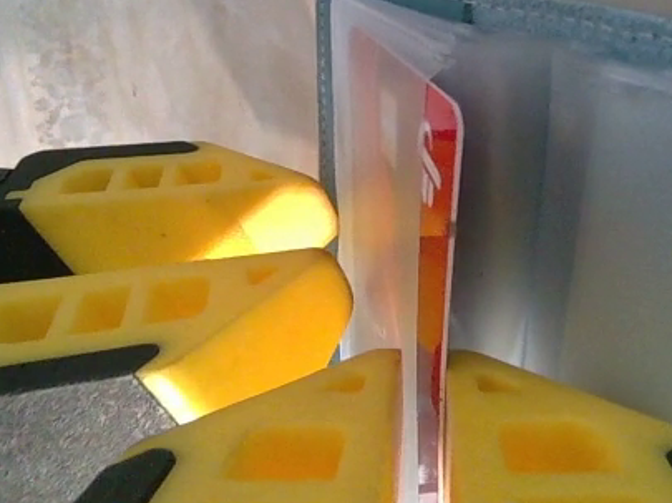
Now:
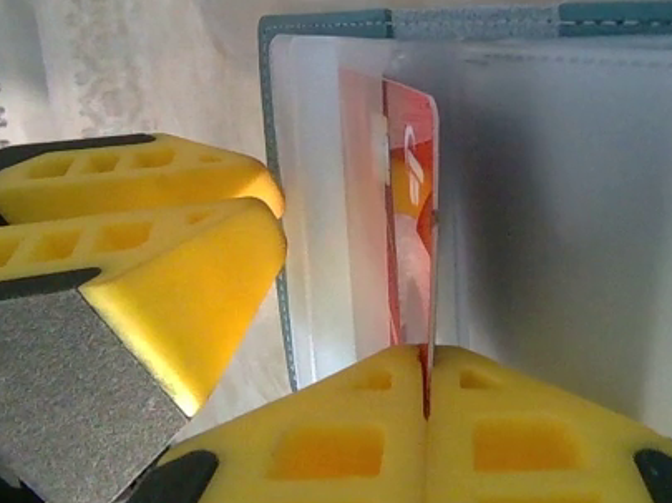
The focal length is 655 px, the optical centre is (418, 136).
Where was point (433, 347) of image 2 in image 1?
moved
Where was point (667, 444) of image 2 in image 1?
on the gripper
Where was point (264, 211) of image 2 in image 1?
moved
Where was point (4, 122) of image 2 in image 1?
out of view
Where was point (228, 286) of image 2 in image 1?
moved
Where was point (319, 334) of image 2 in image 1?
hidden
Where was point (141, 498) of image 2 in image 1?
on the gripper
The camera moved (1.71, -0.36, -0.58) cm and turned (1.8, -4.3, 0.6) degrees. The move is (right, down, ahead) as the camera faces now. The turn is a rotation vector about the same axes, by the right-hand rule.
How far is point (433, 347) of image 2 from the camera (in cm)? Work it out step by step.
In image 1: it moved, so can't triangulate
Depth by eye ≈ 8.8 cm
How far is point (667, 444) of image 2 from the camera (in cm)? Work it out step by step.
In image 1: it moves with the camera, so can't triangulate
Depth by eye ≈ 6.5 cm
